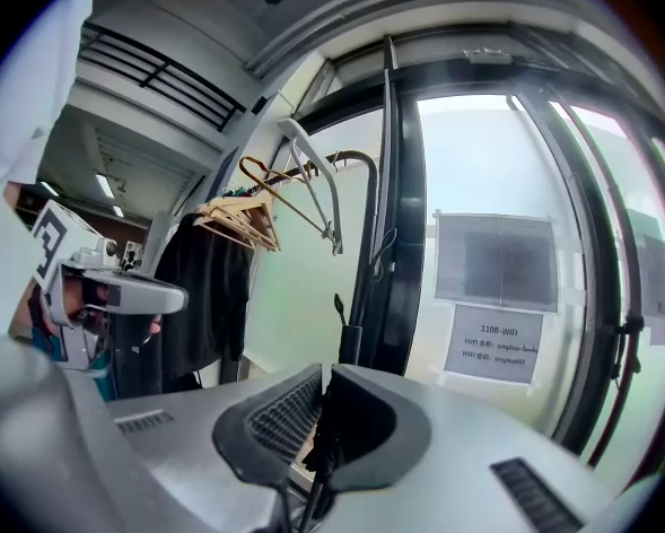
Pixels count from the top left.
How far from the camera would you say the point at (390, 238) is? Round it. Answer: 32 centimetres
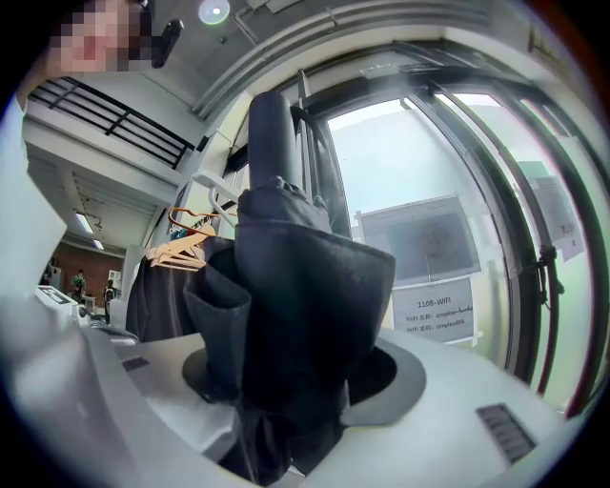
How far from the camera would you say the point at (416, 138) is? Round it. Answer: 51 centimetres
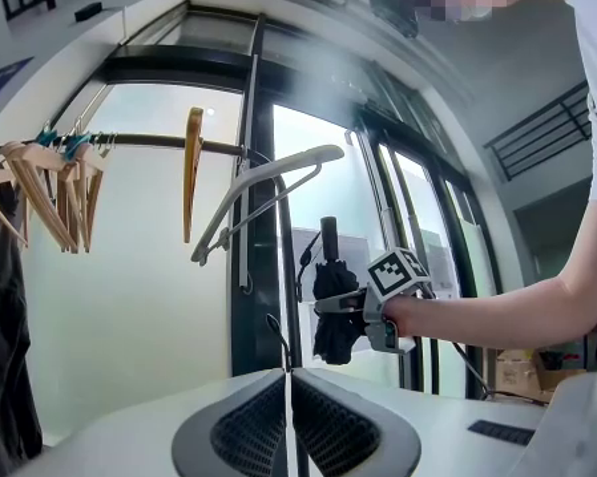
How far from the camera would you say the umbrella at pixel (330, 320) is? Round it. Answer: 35 centimetres
